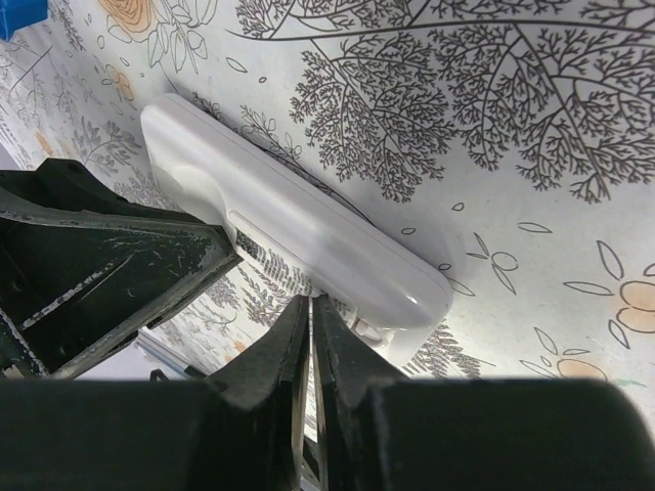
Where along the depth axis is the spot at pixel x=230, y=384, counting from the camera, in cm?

about 7.6 cm

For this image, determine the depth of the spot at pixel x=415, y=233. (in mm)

about 136 mm

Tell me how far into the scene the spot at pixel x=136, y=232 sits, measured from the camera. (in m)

about 0.147 m

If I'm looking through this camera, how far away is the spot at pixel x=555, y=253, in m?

about 0.109 m

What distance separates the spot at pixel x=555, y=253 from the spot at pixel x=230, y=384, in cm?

about 8.2 cm

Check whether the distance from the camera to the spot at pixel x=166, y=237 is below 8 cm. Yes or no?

no

